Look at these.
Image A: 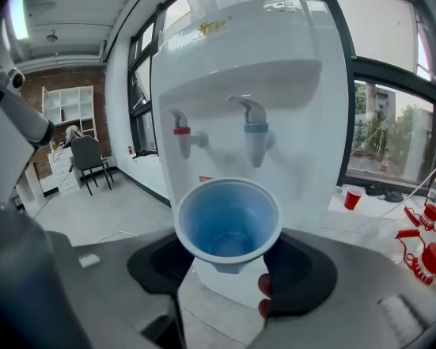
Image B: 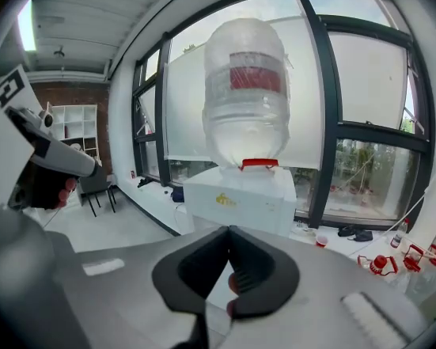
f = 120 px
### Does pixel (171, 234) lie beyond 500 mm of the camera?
yes

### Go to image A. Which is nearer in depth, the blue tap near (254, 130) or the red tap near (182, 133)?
Pretty sure it's the blue tap.

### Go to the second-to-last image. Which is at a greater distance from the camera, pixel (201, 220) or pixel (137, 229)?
It's pixel (137, 229).

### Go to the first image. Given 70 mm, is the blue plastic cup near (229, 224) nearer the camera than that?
no

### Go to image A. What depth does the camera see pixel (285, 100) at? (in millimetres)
I'd say 105 mm.

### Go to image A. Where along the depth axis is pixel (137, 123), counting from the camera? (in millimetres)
1746 mm from the camera.

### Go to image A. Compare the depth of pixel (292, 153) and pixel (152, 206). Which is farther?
The farther one is pixel (152, 206).

